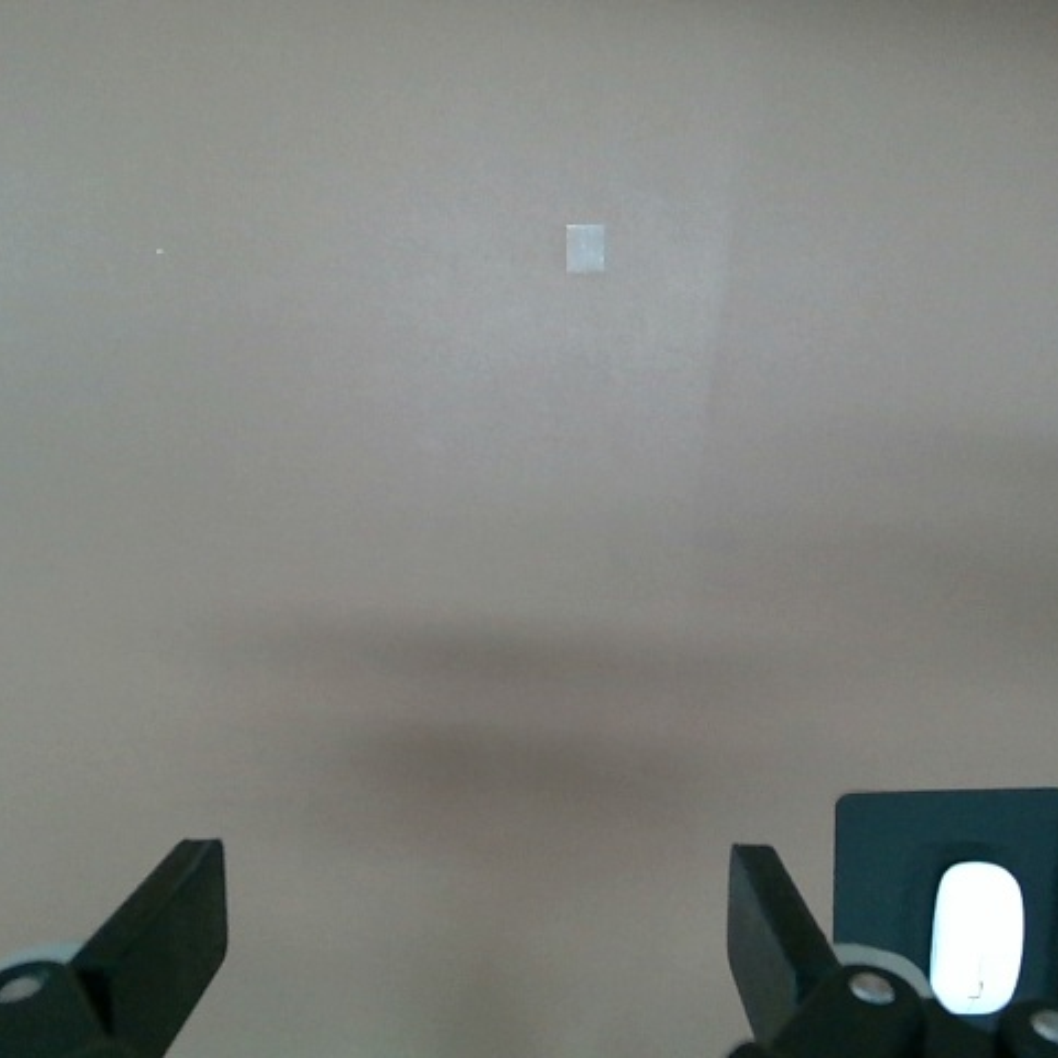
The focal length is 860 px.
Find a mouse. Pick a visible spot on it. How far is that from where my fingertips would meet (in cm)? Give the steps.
Where the fingertips would meet: pixel (480, 861), depth ≈ 16.4 cm
Mouse: pixel (979, 913), depth ≈ 57.8 cm
Forward = object depth - fingertip depth = 57.8 - 16.4 = 41.4 cm
Right of the fingertips ≈ 31.5 cm
Down from the fingertips ≈ 19.4 cm
Total distance = √(forward² + right² + down²) = √(41.4² + 31.5² + 19.4²) = 55.5 cm
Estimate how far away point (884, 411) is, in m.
0.558
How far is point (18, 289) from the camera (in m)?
0.562
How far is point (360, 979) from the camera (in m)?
0.613
